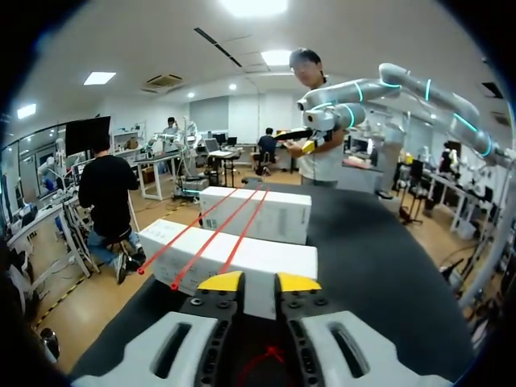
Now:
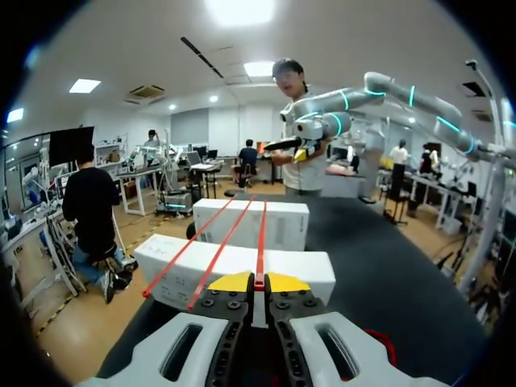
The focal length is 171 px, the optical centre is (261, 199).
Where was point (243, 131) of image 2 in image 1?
[262, 119]
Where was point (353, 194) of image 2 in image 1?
[370, 188]
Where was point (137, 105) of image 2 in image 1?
[155, 93]
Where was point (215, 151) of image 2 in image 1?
[235, 139]
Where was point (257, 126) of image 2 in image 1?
[277, 114]
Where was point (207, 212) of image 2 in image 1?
[212, 199]
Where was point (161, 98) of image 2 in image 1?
[179, 87]
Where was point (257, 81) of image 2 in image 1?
[276, 69]
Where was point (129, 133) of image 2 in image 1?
[147, 120]
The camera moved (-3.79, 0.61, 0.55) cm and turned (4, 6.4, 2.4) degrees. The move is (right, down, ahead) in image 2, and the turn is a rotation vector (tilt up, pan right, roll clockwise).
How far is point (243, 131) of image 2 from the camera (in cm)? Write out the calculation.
Match in image 1: (262, 119)
Lens distortion: too large to triangulate
Estimated depth ≈ 488.3 cm
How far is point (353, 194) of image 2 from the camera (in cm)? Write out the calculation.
Match in image 1: (370, 188)
Lens distortion: too large to triangulate
Estimated depth ≈ 179.4 cm
